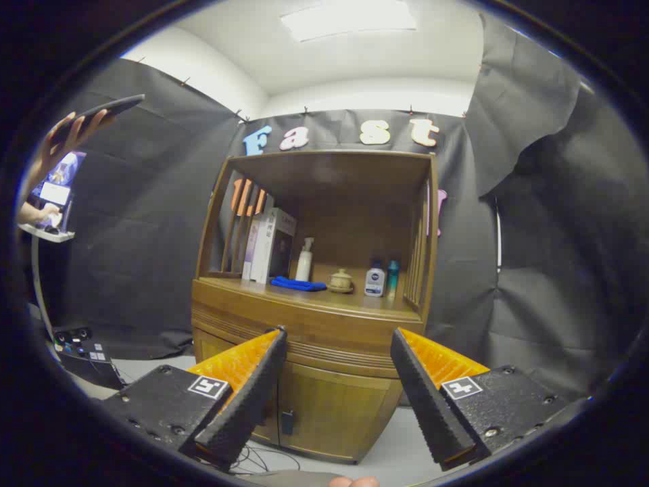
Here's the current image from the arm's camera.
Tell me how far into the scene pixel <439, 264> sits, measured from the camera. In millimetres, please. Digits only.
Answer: 882
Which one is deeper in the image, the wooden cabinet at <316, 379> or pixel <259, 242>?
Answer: pixel <259, 242>
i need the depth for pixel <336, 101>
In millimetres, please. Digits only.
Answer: 1456
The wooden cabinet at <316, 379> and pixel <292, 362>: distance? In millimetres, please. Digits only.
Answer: 65
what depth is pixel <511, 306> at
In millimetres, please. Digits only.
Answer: 594
